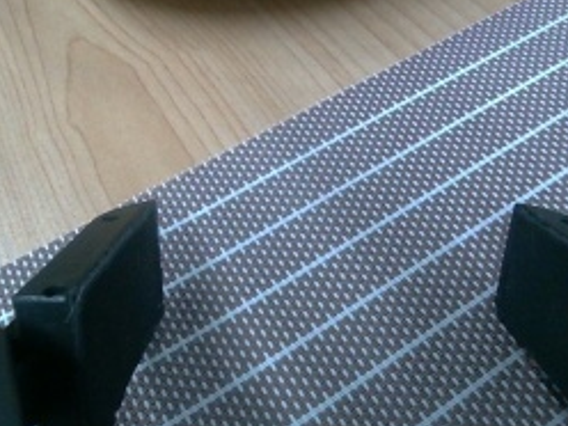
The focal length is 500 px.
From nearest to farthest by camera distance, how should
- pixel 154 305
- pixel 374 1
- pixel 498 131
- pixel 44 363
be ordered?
pixel 44 363, pixel 154 305, pixel 498 131, pixel 374 1

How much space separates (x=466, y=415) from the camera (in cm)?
9.4

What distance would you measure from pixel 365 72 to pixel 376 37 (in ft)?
0.047

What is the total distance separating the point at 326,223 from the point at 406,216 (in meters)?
0.019

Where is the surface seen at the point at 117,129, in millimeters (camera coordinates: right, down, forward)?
(-44, -22, 132)

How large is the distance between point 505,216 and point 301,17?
0.083 m

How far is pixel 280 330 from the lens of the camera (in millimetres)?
103

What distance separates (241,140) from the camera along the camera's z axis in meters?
0.128

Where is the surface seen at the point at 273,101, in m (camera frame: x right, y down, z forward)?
(-0.003, -0.030, 0.134)

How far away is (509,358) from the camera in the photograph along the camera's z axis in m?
0.099

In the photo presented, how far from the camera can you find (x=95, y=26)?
0.152 meters

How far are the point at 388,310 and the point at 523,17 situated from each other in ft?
0.333

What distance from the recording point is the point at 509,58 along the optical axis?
0.138 metres

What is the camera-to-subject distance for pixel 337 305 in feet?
0.346

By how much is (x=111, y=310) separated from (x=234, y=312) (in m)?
0.037

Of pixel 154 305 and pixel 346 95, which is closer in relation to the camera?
pixel 154 305

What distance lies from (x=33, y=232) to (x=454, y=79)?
11.5cm

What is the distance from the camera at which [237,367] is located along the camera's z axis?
0.100 m

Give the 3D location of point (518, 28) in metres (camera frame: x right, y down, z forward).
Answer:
(0.068, -0.054, 0.144)

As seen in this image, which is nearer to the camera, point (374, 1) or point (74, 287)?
point (74, 287)

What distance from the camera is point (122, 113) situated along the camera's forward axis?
0.440 ft

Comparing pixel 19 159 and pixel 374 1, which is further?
pixel 374 1

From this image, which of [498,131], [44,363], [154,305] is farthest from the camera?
[498,131]
